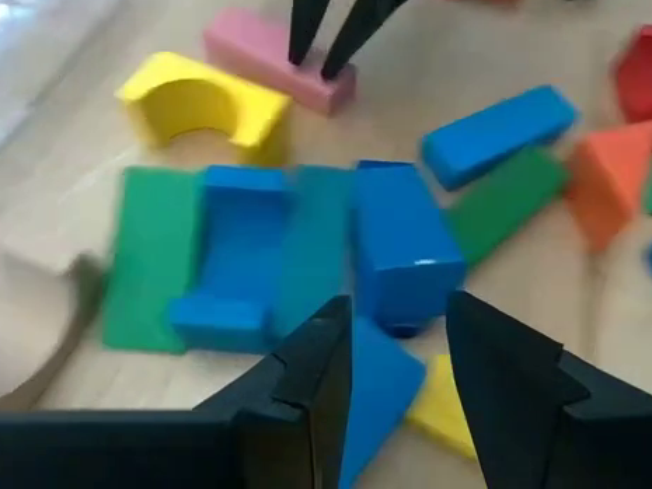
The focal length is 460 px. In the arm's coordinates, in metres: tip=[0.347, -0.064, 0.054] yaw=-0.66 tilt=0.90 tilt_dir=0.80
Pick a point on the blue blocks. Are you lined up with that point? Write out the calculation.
Blue blocks: at (400, 258)
Where the gripper would land, going straight down: (371, 360)
Error right in the image ≈ 0.007 m
Error up in the image ≈ 0.028 m
Image right, in the arm's axes = (cos(yaw), sin(yaw)) = (cos(-0.66), sin(-0.66)) = (0.790, -0.613)
Image up, in the arm's axes = (-sin(yaw), cos(yaw)) = (0.613, 0.790)
Move = error right × image right + error up × image up = 0.007 × (0.790, -0.613) + 0.028 × (0.613, 0.790) = (0.023, 0.018) m
Target = tip + move = (0.347, -0.064) + (0.023, 0.018) = (0.370, -0.046) m
Distance to move = √(0.023² + 0.018²) = 0.029 m
Lined up (within 0.02 m)? 0.029 ≥ 0.02, so no
